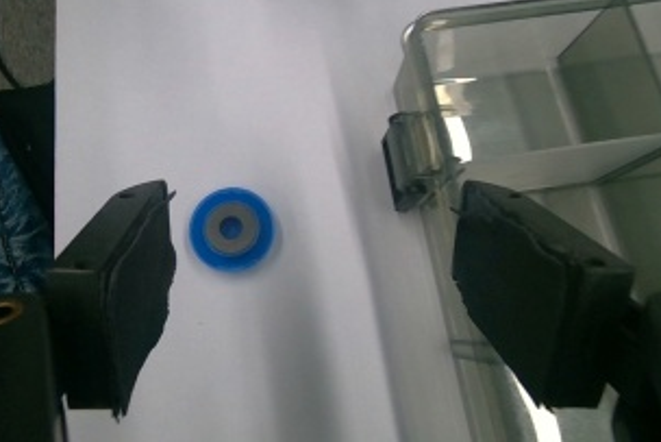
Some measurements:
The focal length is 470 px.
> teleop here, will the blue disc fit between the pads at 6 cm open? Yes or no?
Yes
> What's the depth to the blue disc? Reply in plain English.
Its depth is about 16.1 cm.
